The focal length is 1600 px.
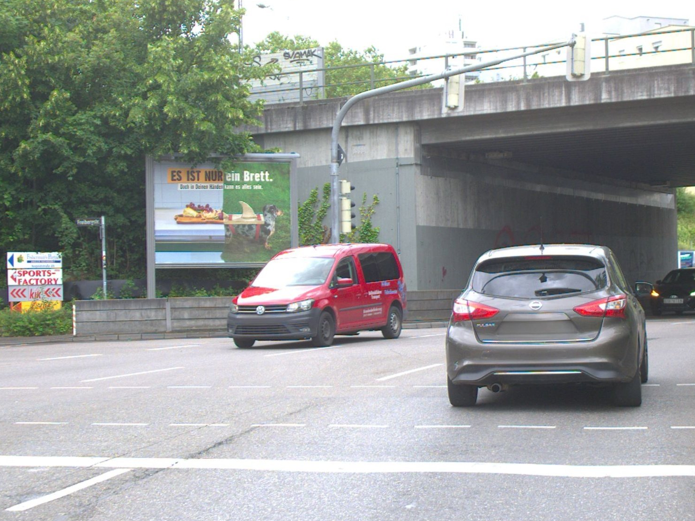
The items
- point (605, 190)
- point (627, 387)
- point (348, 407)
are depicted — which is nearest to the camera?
point (627, 387)

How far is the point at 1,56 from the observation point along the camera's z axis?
39.5m

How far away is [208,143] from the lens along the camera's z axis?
3864 cm

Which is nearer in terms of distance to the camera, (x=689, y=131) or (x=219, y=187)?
(x=219, y=187)

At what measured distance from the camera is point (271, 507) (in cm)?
924

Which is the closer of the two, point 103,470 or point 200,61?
point 103,470

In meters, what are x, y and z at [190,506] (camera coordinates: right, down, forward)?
(-0.90, 1.40, 9.19)

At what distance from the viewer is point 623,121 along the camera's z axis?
42099 mm

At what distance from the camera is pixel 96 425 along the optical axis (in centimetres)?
1383

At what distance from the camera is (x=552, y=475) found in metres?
10.5

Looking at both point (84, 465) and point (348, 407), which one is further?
point (348, 407)

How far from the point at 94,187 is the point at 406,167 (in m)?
9.21

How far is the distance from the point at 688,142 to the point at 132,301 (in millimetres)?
18212

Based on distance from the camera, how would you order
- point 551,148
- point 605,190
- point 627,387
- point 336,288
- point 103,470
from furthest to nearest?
point 605,190 > point 551,148 > point 336,288 > point 627,387 > point 103,470

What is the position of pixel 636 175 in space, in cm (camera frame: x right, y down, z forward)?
(1052, -308, 5858)

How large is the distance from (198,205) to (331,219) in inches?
261

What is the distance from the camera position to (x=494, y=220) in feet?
158

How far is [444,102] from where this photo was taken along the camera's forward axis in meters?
43.7

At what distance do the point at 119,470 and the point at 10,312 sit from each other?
29.4 m

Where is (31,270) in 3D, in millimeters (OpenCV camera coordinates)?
(-7838, 240, 39732)

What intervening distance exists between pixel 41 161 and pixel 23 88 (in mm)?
1809

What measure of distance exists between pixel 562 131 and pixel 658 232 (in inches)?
797

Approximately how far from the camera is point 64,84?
39372 millimetres
